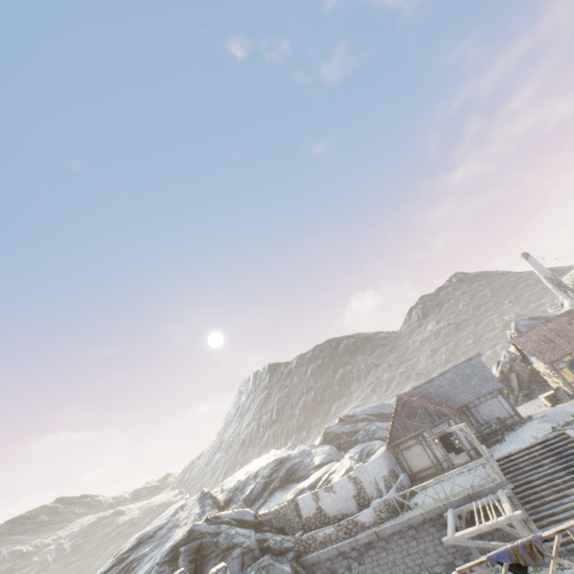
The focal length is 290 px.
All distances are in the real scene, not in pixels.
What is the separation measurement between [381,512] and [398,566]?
250 centimetres

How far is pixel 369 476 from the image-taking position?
64.8ft

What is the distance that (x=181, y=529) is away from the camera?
77.3 ft

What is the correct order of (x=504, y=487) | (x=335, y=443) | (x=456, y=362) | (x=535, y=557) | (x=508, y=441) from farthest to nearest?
(x=456, y=362) → (x=335, y=443) → (x=508, y=441) → (x=504, y=487) → (x=535, y=557)

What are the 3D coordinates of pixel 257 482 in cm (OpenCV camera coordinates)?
(-312, 2086, 3069)

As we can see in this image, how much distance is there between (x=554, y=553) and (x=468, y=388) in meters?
21.2

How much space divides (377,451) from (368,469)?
13.9m

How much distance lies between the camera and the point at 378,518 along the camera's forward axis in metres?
17.8

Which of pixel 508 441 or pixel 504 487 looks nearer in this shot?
pixel 504 487

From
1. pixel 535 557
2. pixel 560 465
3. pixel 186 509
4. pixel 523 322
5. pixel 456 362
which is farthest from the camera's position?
pixel 456 362

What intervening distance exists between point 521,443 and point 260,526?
63.5 feet

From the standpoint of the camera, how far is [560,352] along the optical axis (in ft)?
79.3

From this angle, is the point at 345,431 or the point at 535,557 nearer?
the point at 535,557

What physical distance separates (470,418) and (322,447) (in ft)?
58.1

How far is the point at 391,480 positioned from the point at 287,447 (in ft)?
67.5

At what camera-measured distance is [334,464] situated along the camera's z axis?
3008cm

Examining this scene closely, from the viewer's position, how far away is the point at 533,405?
90.2 ft

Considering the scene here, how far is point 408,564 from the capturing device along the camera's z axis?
16.3 metres

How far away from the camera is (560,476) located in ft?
52.4

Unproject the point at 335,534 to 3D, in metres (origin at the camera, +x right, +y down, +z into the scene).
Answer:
(3.20, 16.18, 18.80)

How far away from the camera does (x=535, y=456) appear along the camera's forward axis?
690 inches

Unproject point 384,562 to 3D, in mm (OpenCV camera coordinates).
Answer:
(5732, 16246, 16906)

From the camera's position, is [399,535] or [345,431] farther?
[345,431]
